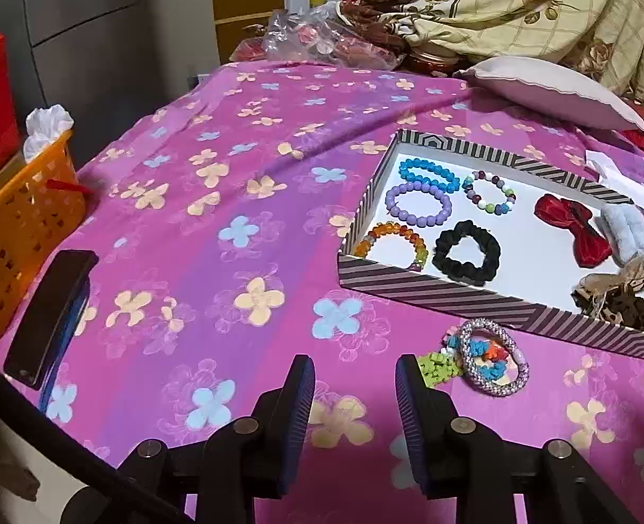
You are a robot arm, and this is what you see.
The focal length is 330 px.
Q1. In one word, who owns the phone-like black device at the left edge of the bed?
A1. Unknown

Q2. Between the striped tray at pixel (505, 304) and the point at (415, 280), how far is it, in meters?
A2. 0.067 m.

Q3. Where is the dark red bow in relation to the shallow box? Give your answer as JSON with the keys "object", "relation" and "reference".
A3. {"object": "dark red bow", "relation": "in", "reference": "shallow box"}

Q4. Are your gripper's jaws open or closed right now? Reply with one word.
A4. Open

